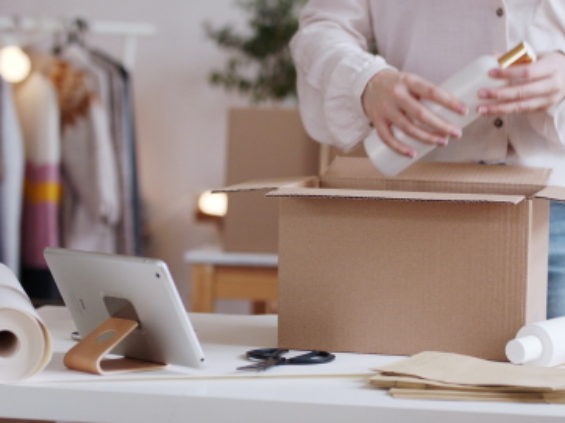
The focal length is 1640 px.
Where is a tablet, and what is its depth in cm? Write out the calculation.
Location: (127, 300)
Endpoints: (46, 248), (203, 355)
Apparent size = sqrt((203 - 46)^2 + (355 - 248)^2) = 190 px
Actual size: about 20.7 cm
Depth = focal length * actual size / apparent size = 1640 * 20.7 / 190 = 178.7 cm
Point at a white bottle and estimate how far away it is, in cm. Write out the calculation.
Location: (458, 89)
Endpoints: (376, 166), (525, 44)
Apparent size = sqrt((525 - 376)^2 + (166 - 44)^2) = 193 px
Actual size: about 21.9 cm
Depth = focal length * actual size / apparent size = 1640 * 21.9 / 193 = 186.1 cm
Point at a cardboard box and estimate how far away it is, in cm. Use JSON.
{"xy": [412, 255], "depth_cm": 185.1}
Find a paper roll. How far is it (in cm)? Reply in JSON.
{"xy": [0, 325], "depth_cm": 171.6}
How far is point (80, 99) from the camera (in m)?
4.407
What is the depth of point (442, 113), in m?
1.893
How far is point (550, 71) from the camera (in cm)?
196.3
